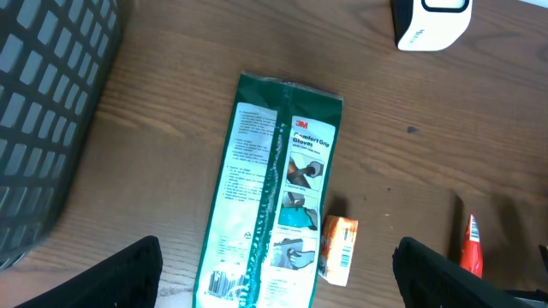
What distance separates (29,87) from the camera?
21.9 cm

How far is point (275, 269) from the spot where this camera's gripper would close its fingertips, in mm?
238

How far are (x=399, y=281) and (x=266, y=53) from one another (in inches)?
14.34

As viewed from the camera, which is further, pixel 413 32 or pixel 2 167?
pixel 413 32

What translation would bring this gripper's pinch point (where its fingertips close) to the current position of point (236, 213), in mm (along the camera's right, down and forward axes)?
(-44, 33, 220)

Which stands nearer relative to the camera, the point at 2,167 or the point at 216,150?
the point at 2,167

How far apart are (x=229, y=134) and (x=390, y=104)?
0.806 feet

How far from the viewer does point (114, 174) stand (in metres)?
0.346

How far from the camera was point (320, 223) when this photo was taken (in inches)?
13.20

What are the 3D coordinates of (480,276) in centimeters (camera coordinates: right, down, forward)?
(26.2, 15.7, 35.2)

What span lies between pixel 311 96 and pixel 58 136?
0.926ft

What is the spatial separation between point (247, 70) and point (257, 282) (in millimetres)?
275

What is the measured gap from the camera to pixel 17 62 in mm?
201

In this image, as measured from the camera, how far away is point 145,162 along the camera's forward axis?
0.354 meters

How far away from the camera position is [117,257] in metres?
0.077

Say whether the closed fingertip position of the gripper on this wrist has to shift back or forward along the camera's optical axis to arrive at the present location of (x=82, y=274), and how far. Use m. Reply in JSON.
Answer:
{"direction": "back", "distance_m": 0.027}

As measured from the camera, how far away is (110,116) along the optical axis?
1.171ft

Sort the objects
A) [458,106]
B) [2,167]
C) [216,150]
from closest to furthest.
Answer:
1. [2,167]
2. [216,150]
3. [458,106]

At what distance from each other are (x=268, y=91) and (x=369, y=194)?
19.7 centimetres

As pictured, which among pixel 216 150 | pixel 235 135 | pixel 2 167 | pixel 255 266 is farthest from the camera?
pixel 216 150

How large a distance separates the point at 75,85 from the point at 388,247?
0.420 metres

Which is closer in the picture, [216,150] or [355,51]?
[216,150]

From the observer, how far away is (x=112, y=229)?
0.336 m

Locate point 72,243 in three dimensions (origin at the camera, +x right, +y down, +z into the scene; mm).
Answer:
(-243, 106, 328)

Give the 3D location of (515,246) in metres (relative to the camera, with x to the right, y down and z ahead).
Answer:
(0.351, 0.136, 0.403)

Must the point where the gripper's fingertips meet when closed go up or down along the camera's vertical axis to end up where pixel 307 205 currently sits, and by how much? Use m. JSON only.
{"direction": "down", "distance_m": 0.027}

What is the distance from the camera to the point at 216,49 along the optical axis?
391 millimetres
